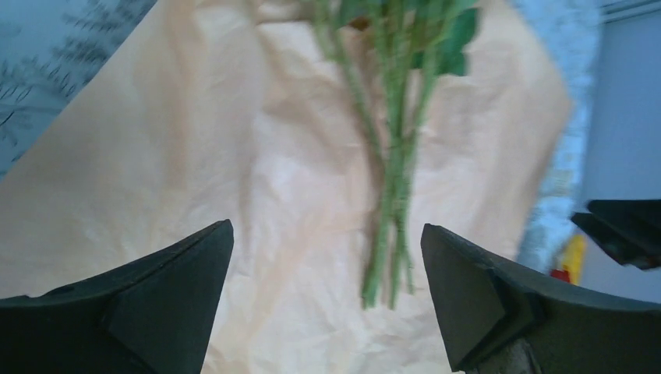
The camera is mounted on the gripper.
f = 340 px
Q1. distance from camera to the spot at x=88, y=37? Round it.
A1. The spot at x=88, y=37 sits about 18 cm away.

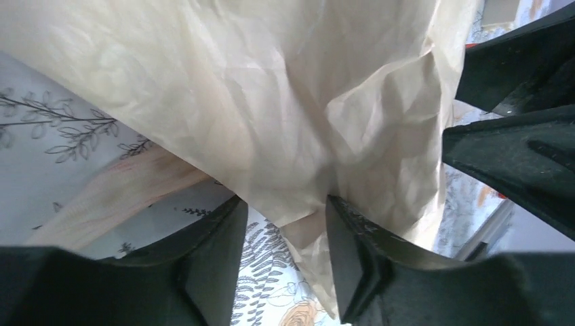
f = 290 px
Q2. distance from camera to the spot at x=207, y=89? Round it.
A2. The spot at x=207, y=89 sits about 11 cm away.

